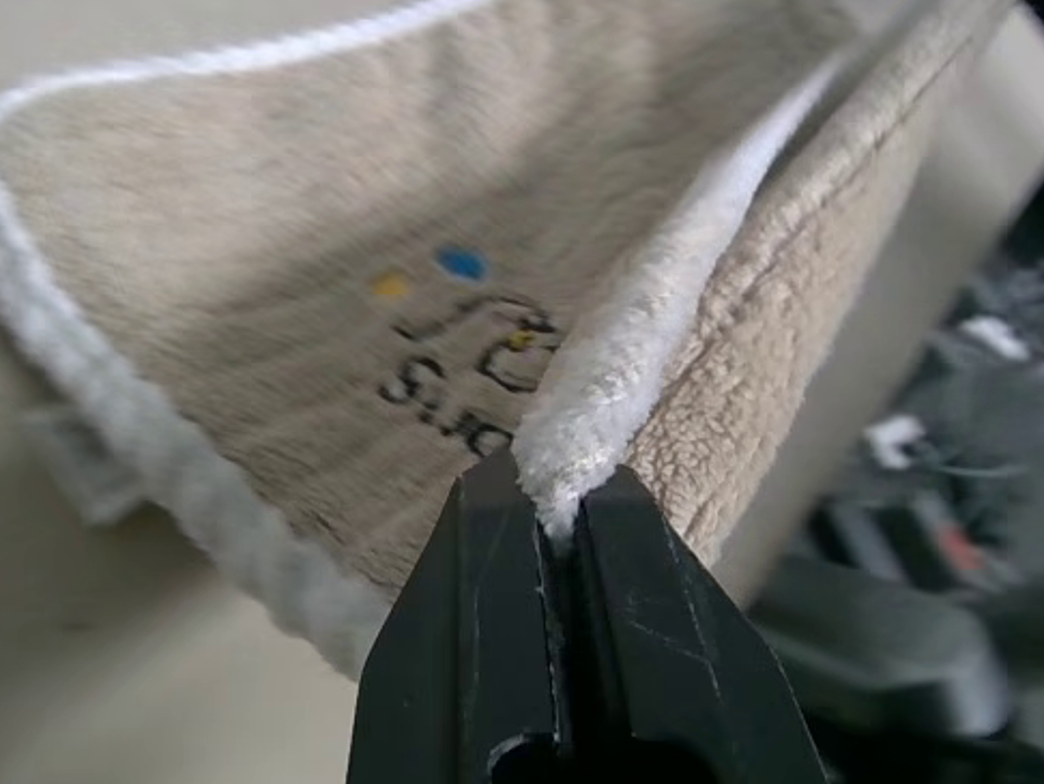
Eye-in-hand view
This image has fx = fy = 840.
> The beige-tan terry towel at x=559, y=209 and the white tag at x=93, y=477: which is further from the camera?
the beige-tan terry towel
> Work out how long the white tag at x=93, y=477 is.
24mm
